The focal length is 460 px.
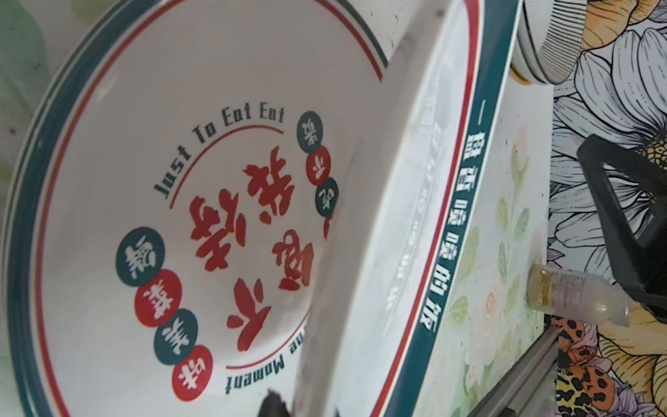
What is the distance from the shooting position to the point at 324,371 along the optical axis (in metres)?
0.071

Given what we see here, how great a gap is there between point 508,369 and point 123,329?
0.475 meters

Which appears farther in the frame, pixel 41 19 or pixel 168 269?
pixel 168 269

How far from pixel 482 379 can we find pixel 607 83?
407mm

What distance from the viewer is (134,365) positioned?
15.2cm

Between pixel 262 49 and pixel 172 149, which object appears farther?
pixel 262 49

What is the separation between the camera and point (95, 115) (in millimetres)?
122

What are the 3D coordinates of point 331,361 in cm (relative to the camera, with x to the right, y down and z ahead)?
(-0.1, 2.1, 7.1)

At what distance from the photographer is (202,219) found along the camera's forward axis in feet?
0.550

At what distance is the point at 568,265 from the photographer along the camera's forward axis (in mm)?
682

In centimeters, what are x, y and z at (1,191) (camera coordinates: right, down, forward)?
(-9.7, -0.5, 12.6)

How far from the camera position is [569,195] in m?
0.666

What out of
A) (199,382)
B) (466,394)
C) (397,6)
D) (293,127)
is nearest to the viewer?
(199,382)

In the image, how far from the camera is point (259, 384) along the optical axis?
0.661ft

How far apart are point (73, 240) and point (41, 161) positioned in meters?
0.027

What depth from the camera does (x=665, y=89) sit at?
0.586m

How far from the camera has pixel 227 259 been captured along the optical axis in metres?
0.180

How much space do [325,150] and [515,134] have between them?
0.332 metres

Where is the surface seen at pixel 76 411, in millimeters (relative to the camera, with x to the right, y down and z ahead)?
(-72, 52, 127)

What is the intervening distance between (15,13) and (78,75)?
0.036 m

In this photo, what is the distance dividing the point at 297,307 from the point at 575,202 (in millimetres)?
569

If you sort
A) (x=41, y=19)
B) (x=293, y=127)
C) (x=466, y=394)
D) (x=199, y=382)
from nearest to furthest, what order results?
(x=41, y=19), (x=199, y=382), (x=293, y=127), (x=466, y=394)

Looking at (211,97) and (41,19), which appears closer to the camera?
(41,19)
